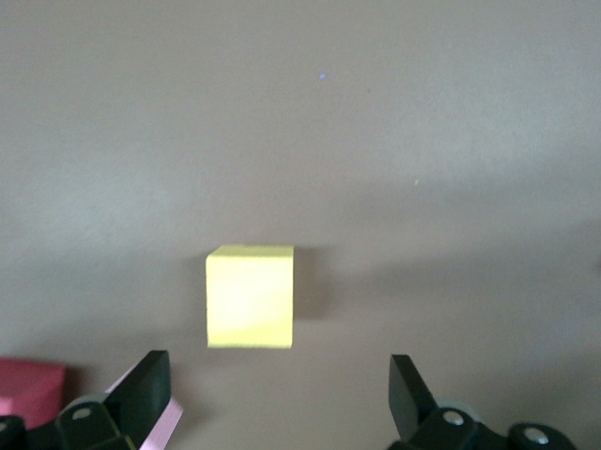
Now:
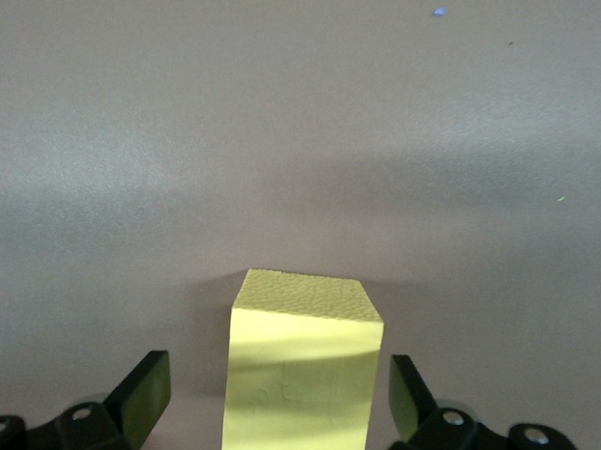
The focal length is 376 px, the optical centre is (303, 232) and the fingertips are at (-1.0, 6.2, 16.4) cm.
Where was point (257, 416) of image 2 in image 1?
[227, 323]
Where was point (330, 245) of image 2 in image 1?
[271, 225]
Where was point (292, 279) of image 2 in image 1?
[249, 246]
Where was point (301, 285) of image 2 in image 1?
[252, 249]
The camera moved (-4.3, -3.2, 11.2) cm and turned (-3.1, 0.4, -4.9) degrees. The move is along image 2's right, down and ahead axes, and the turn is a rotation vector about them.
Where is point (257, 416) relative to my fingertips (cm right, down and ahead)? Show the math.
Match in image 1: (227, 323)
Lens distortion: small
Corrected for the turn = (227, 323) rotated by (3.1, -0.4, 4.9) degrees = (219, 295)
Disparity in y = 295 − 416 = -121 px
Pixels from centre = 295 − 232 = 63 px
Depth = (focal length × move down − pixels from centre × move ahead) / disparity = (376 × (-3.2) − 63 × 11.2) / (-121) = (-1203.2 − 705.6) / (-121) = -1908.8 / (-121) = 15.8 cm
Right of the camera = (x − centre x) × depth / focal length = (257 − 303) × 15.8 / 376 = -1.9 cm
Down from the camera = (y − centre y) × depth / focal length = (416 − 232) × 15.8 / 376 = 7.7 cm
From the fingertips = (right, down, depth) − fingertips = (-1.9, 7.7, 15.8) − (-1.0, 6.2, 16.4) = (-0.9, 1.5, -0.6) cm
Between the fingers? maybe
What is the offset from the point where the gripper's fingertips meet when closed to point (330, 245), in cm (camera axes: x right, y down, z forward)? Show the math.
Match in image 1: (271, 225)
Lens distortion: small
Corrected for the turn = (271, 225) rotated by (3.1, -0.4, 4.9) degrees = (270, 202)
Disparity in x = 270 − 330 = -60 px
Pixels from centre = 270 − 303 = -33 px
Depth = (focal length × move right − pixels from centre × move ahead) / disparity = (376 × (-4.3) − (-33) × 11.2) / (-60) = (-1616.8 − (-369.6)) / (-60) = -1247.2 / (-60) = 20.8 cm
Right of the camera = (x − centre x) × depth / focal length = (330 − 303) × 20.8 / 376 = 1.5 cm
Down from the camera = (y − centre y) × depth / focal length = (245 − 232) × 20.8 / 376 = 0.7 cm
From the fingertips = (right, down, depth) − fingertips = (1.5, 0.7, 20.8) − (-1.0, 6.2, 16.4) = (2.5, -5.5, 4.4) cm
Between the fingers? no
